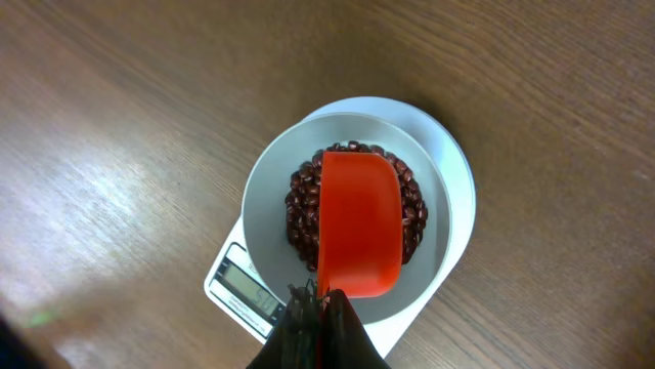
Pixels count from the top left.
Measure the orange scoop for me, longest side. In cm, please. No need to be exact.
About 5 cm
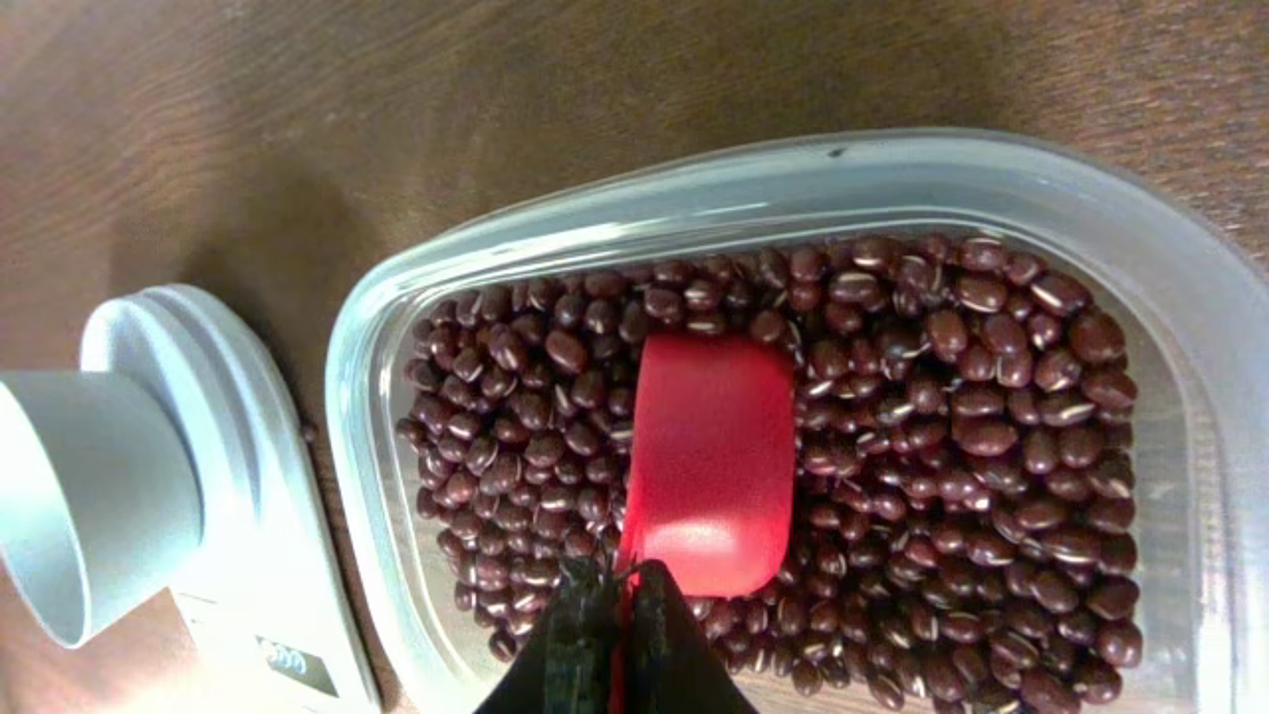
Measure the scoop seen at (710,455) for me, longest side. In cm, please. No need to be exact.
About 5 cm
